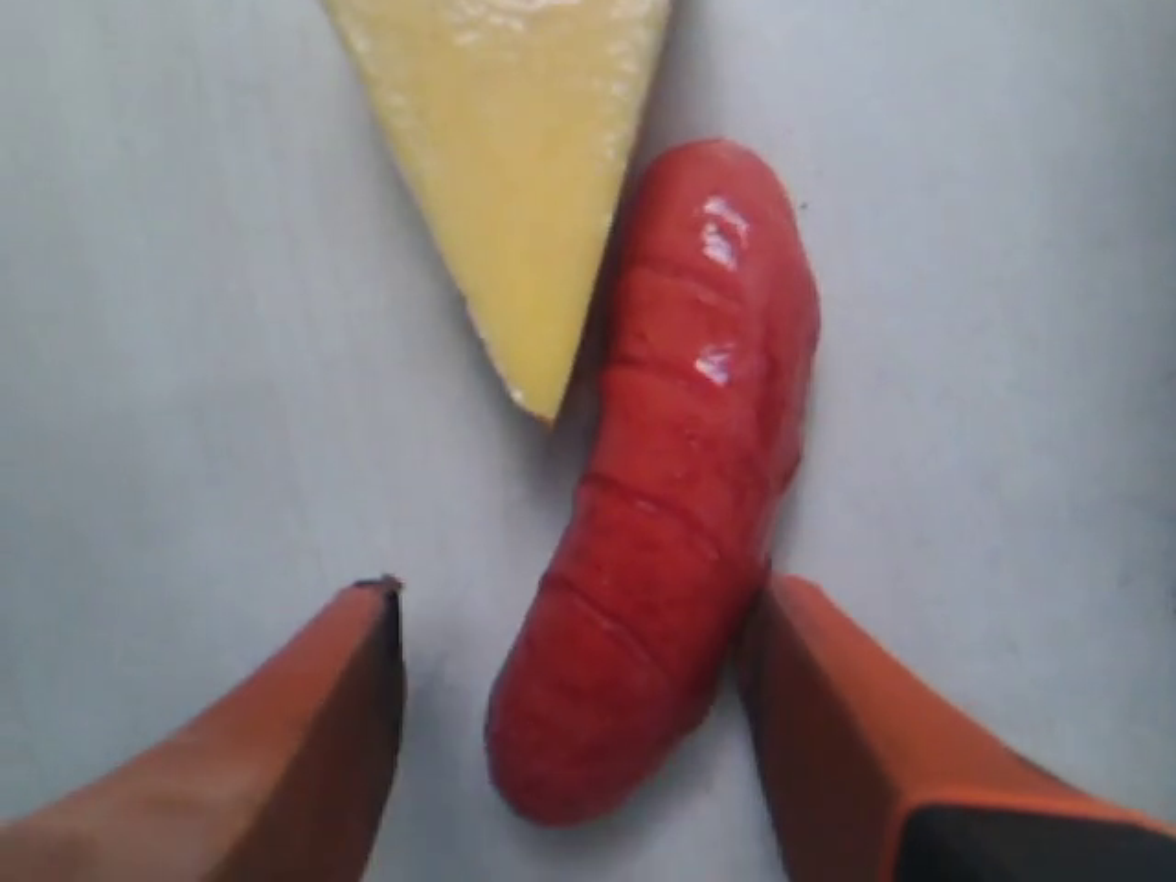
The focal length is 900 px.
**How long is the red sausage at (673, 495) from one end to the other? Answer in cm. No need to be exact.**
Roughly 9cm

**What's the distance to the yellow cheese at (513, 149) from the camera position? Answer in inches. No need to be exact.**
Roughly 4in

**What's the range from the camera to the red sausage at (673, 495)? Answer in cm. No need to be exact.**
Roughly 11cm

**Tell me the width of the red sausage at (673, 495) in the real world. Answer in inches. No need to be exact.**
Roughly 1in

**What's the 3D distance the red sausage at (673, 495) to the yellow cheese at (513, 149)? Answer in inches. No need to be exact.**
Roughly 2in

